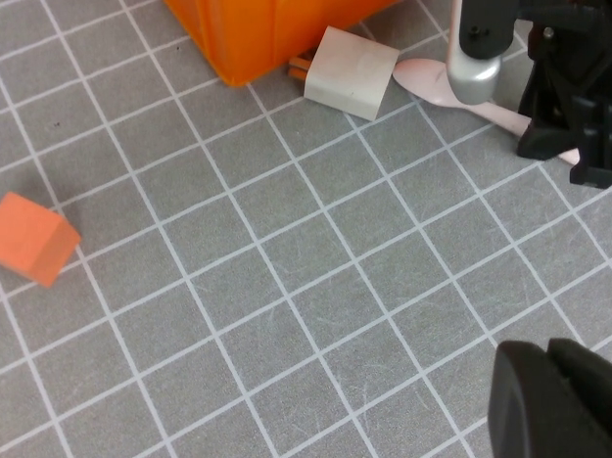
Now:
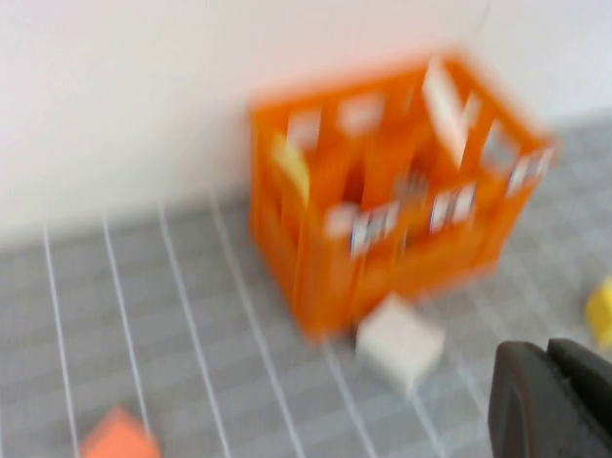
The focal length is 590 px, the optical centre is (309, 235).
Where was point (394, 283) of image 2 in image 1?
[329, 7]
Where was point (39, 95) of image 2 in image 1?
out of view
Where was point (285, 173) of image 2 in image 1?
out of view
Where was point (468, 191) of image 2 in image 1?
out of view
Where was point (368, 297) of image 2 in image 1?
[297, 28]
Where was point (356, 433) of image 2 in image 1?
[301, 185]
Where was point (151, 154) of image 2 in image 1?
out of view
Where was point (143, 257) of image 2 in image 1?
[15, 17]
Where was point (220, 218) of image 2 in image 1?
out of view
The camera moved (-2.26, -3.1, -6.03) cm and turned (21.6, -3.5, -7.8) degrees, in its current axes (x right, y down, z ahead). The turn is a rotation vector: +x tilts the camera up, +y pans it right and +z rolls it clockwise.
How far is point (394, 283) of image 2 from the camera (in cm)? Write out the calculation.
Match in image 1: (329, 7)
Lens distortion: small
Corrected for the turn = (329, 7) rotated by (-21.6, 3.5, 7.8) degrees = (377, 246)
Shift in y = 246 - 283 = -37 px
Pixels from centre = 246 - 235 = 11 px
Depth = (focal length × move down - pixels from centre × move ahead) / shift = (590 × (-3.1) - 11 × (-6.03)) / (-37) = (-1829 - (-66.33)) / (-37) = -1762.67 / (-37) = 47.6 cm
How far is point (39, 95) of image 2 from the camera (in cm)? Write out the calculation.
Match in image 1: out of view, so can't triangulate
Depth ≈ 43.6 cm
